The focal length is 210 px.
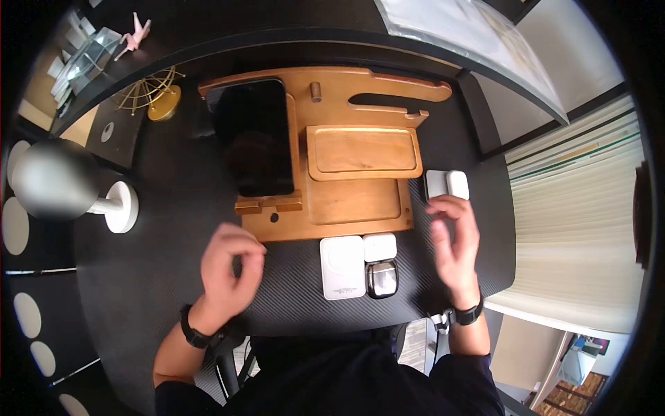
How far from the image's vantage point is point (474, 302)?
0.824 feet

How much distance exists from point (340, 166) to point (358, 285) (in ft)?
0.59

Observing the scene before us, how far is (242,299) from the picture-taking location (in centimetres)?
21.5

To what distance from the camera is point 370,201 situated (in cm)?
32.9

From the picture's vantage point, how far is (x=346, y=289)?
310mm

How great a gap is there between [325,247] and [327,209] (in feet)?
0.19

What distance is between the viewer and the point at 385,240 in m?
0.32

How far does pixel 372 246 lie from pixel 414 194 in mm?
125

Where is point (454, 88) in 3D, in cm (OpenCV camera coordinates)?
(30.5, -29.9, 37.2)

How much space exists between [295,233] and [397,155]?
0.618 feet

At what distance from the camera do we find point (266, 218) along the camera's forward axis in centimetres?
31.4

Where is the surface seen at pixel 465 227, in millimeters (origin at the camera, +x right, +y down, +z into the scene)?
(169, 15, 219)

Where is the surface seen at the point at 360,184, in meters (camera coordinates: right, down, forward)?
(0.053, -0.047, 0.329)

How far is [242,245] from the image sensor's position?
0.664 ft

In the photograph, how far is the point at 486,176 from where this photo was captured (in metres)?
0.37

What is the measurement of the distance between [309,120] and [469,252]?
0.892 feet

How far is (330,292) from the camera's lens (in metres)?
0.31
